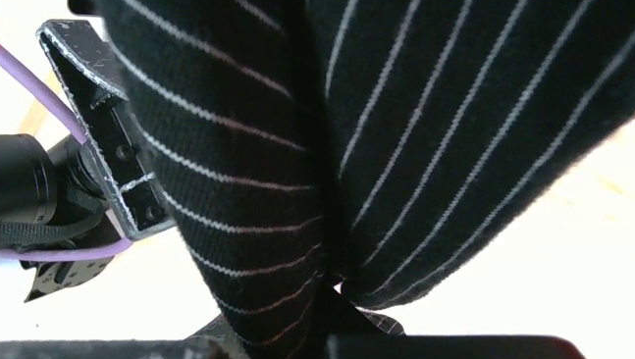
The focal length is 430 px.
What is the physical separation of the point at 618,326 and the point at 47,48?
41.4 centimetres

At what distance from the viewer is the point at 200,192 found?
54 mm

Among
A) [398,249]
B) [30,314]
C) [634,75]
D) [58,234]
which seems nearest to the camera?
[634,75]

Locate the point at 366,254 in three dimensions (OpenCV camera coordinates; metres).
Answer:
(0.009, 0.014, 0.078)

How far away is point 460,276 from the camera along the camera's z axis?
346 millimetres

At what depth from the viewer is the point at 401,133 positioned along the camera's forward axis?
61 millimetres

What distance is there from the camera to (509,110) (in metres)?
0.054

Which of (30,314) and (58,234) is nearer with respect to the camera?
(58,234)

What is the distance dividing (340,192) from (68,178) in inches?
9.21

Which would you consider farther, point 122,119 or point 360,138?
point 122,119

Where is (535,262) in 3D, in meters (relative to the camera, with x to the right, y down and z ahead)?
(0.176, 0.067, 0.342)

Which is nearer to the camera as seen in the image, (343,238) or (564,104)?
(564,104)

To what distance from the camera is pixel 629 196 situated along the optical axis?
1.131 feet

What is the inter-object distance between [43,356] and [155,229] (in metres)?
0.165

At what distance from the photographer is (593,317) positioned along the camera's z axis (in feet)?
1.080

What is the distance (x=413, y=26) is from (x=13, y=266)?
0.987 feet

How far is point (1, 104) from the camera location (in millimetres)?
420

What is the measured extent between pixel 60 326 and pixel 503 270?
1.269 ft

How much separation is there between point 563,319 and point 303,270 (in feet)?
1.110

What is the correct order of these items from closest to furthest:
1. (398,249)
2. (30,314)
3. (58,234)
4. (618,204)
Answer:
(398,249) < (58,234) < (618,204) < (30,314)

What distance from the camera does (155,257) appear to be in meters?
0.372

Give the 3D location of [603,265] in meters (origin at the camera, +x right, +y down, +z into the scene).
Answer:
(0.228, 0.069, 0.337)

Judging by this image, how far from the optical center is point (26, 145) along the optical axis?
234 millimetres
